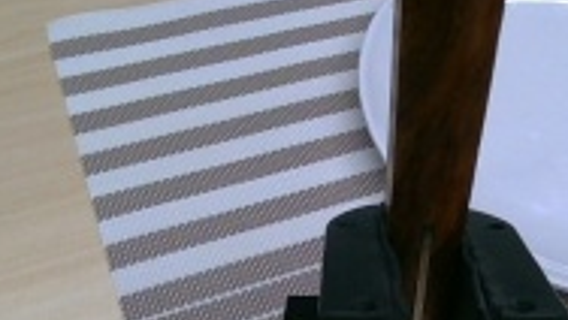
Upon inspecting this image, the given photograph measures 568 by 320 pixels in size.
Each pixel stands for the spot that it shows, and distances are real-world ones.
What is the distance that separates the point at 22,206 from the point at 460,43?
0.737 ft

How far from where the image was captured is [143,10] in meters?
0.330

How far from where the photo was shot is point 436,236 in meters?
0.088

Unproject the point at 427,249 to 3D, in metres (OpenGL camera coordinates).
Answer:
(0.020, -0.012, -0.089)

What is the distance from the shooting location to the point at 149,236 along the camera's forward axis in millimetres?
251

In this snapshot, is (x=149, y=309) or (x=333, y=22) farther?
(x=333, y=22)

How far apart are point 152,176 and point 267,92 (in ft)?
0.212

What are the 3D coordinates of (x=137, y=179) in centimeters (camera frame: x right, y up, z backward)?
(-5.7, -0.8, -26.7)

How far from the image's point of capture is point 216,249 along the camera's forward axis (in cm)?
24.7

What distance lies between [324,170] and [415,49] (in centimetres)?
19.7

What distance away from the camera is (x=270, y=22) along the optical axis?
325 mm

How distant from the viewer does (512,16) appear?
31.8cm

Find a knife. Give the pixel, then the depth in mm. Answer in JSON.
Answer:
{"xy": [445, 98], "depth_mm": 75}

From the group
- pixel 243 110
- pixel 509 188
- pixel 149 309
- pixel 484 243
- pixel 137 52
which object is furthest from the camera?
pixel 137 52

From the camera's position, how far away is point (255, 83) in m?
0.300

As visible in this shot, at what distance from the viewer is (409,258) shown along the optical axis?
3.56 inches

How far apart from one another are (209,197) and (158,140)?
1.45 inches
